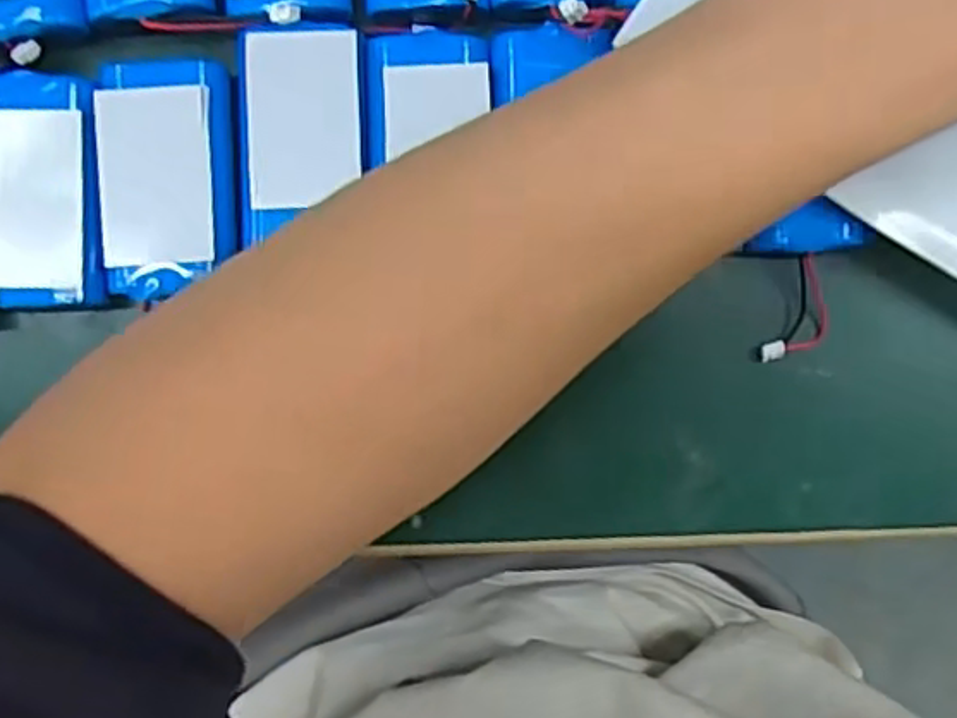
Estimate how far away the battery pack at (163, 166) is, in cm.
28.4
